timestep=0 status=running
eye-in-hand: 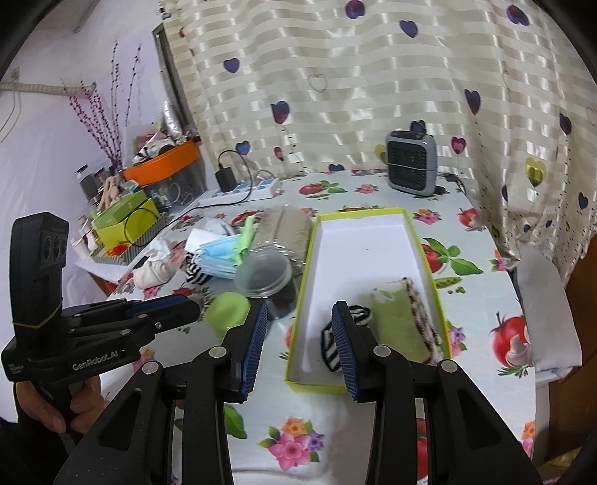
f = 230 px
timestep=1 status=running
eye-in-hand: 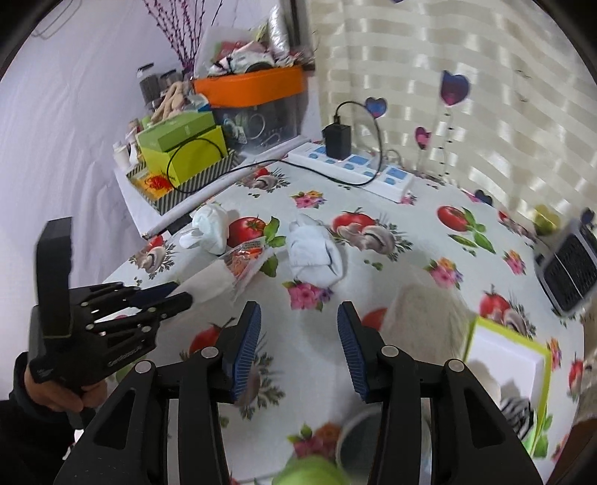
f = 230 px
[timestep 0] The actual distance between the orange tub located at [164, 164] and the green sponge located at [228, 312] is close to 60.5 centimeters.
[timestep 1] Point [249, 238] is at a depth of 33.4 centimeters.
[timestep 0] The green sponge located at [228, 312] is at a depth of 22.8 centimeters.
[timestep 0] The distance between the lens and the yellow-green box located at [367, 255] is 32.9 centimeters.
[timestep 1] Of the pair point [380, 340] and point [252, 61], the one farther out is point [252, 61].
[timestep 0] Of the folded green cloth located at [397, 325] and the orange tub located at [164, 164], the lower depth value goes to the folded green cloth.
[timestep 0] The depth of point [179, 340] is 28.2 centimeters.
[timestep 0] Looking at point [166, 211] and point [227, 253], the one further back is point [166, 211].
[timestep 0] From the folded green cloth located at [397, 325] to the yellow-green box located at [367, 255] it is 14.9 centimeters.
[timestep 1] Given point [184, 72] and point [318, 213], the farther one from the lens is point [184, 72].
